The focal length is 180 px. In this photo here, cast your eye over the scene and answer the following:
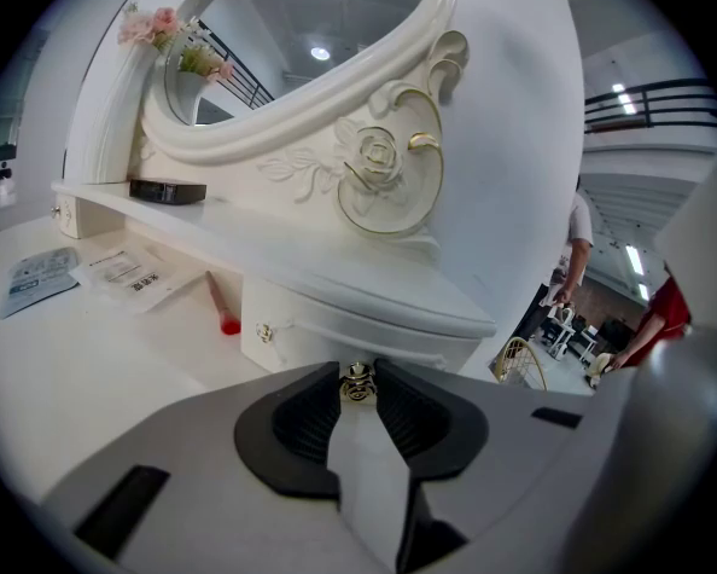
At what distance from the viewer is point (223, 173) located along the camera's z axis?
0.176 m

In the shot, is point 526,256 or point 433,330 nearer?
point 433,330

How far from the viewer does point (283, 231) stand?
0.154 meters

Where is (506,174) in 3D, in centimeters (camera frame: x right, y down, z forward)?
(23.2, -17.3, 20.8)

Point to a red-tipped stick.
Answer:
[220,308]

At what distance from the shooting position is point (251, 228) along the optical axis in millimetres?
130

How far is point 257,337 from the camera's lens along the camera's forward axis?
11.7 cm

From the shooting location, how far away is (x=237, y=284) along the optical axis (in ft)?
0.645

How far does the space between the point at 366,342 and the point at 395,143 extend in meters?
0.203

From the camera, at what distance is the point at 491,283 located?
27.8 cm

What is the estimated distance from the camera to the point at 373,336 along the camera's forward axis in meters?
0.106

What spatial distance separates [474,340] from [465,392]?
0.057 meters

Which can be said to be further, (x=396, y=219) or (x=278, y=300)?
(x=396, y=219)

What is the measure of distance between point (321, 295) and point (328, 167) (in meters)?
0.164

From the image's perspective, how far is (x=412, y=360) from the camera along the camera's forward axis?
0.109 meters

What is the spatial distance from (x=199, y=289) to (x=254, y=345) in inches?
4.67

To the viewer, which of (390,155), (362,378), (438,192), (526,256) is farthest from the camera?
(526,256)

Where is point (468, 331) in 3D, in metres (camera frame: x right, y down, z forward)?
(0.071, 0.029, 0.105)
